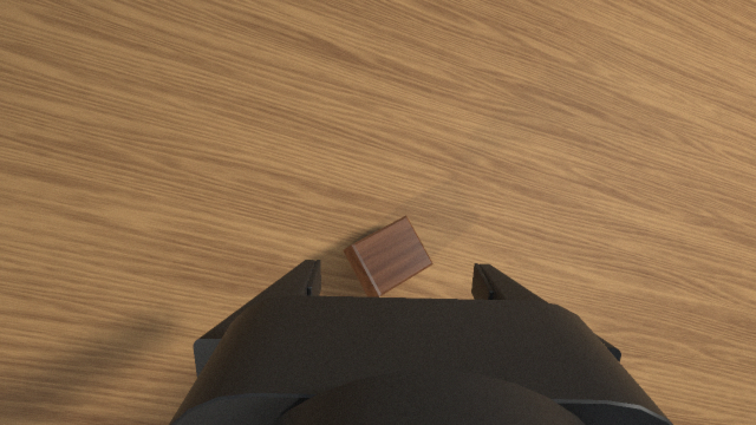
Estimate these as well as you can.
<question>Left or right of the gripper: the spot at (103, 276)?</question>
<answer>left</answer>
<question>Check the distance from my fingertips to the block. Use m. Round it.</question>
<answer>0.05m</answer>
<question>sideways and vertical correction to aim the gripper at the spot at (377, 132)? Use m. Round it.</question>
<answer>0.01m to the left, then 0.05m up</answer>
